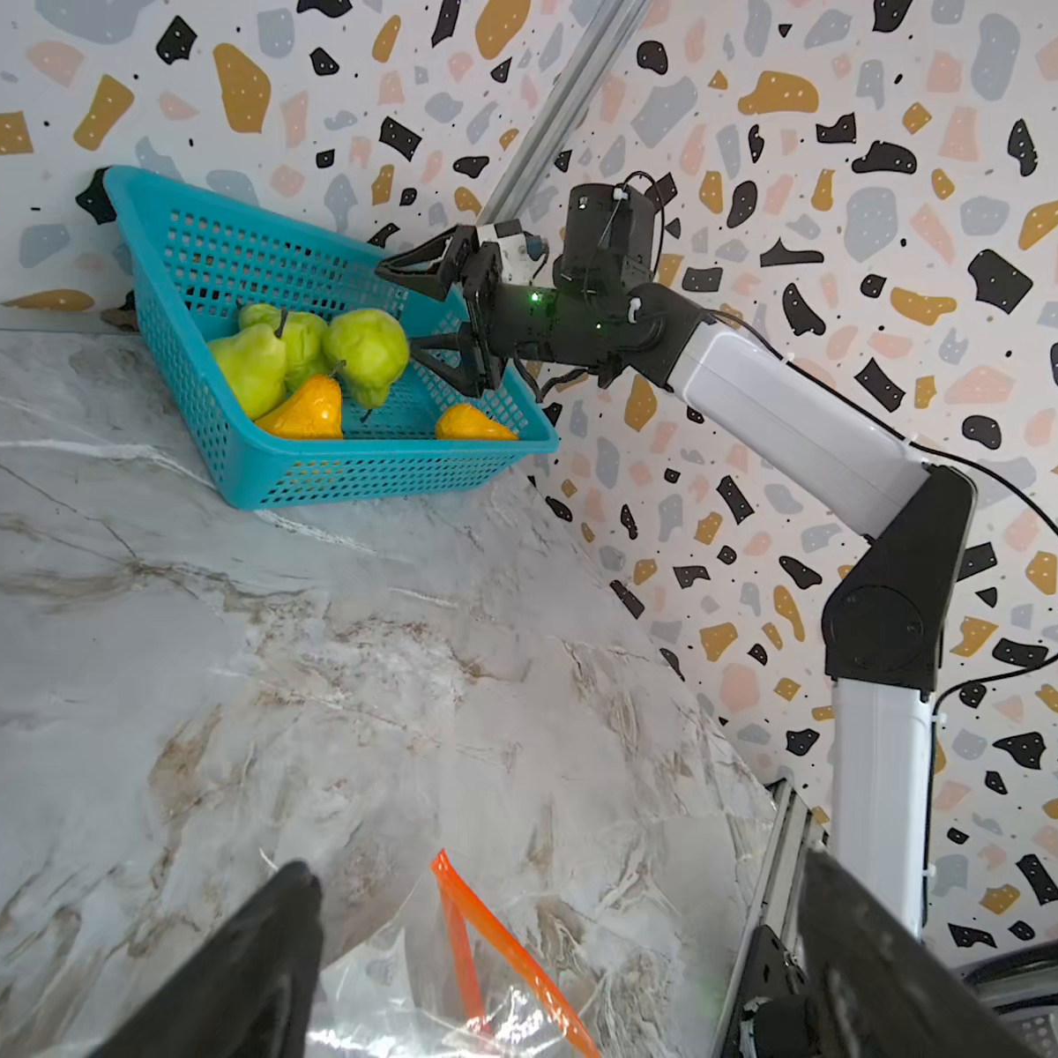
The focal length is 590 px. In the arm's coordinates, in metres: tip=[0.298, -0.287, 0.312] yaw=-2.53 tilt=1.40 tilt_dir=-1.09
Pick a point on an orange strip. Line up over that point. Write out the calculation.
Orange strip: pixel (454, 890)
Spot straight below the gripper: below the image
Offset right in the image ≈ 0.140 m
Offset up in the image ≈ 0.130 m
Image right, in the arm's axes = (cos(yaw), sin(yaw)) = (cos(-2.53), sin(-2.53)) = (-0.819, -0.574)
Image up, in the arm's axes = (-sin(yaw), cos(yaw)) = (0.574, -0.819)
Move = offset right × image right + offset up × image up = 0.140 × (-0.819, -0.574) + 0.130 × (0.574, -0.819) = (-0.040, -0.187) m
New position = tip + move = (0.298, -0.287) + (-0.040, -0.187) = (0.258, -0.474) m
Length of the move = √((-0.040)² + (-0.187)²) = 0.191 m
Already lined up (within 0.02 m)? 0.191 ≥ 0.02, so no
